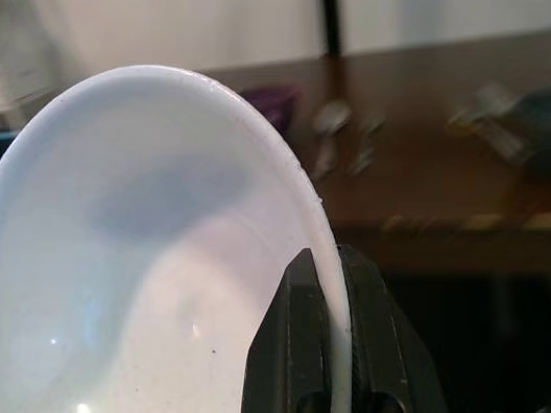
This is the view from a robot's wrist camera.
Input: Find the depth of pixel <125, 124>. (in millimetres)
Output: 123
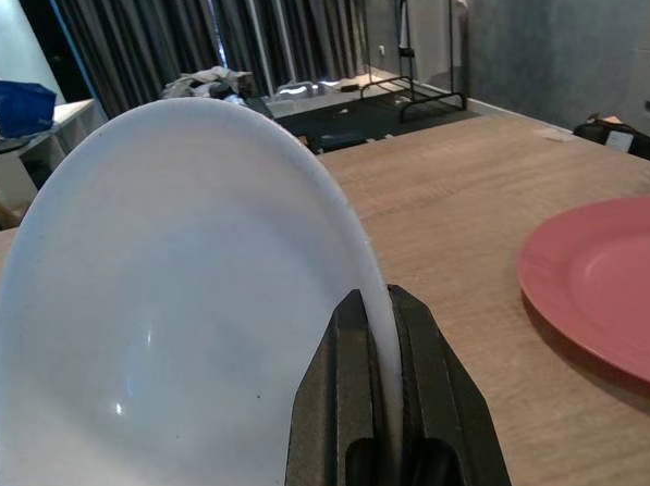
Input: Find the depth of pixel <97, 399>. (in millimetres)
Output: 145
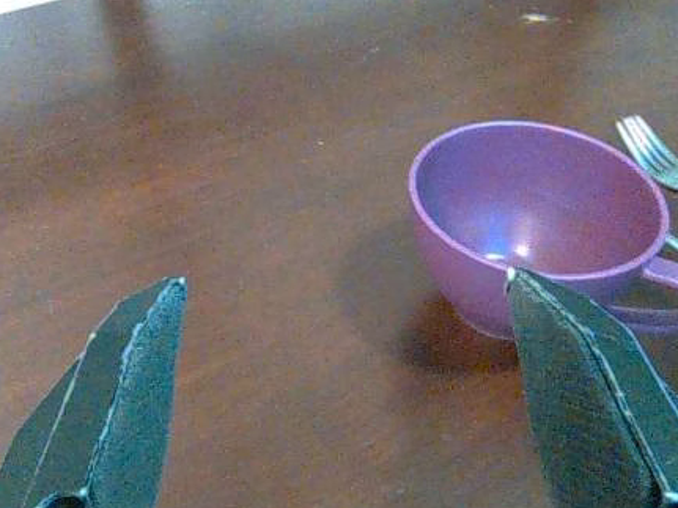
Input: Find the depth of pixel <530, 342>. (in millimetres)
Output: 104
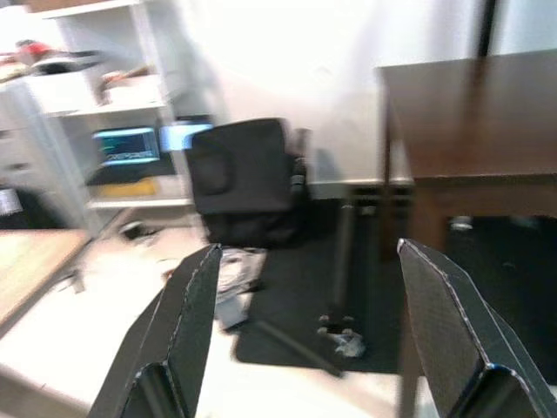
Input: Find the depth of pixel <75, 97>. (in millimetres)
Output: 1242
